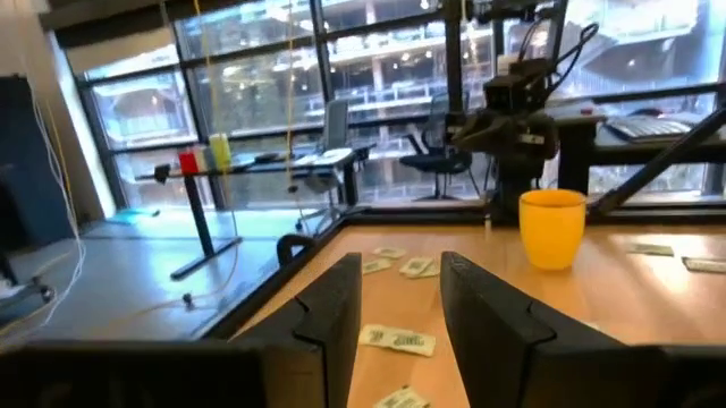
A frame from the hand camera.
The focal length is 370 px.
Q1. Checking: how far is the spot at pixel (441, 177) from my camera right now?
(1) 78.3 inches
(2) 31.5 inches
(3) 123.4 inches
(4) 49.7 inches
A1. 3

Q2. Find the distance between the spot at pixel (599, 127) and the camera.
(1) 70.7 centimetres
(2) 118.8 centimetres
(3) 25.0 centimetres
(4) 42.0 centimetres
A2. 2

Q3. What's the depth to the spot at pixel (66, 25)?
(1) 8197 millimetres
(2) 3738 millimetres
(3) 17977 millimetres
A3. 2

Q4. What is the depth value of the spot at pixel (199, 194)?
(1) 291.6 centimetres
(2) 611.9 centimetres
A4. 1

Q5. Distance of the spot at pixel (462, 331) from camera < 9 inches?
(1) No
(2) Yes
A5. 2

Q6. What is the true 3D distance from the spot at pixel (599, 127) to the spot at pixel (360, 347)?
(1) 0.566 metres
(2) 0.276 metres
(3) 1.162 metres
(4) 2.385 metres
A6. 3

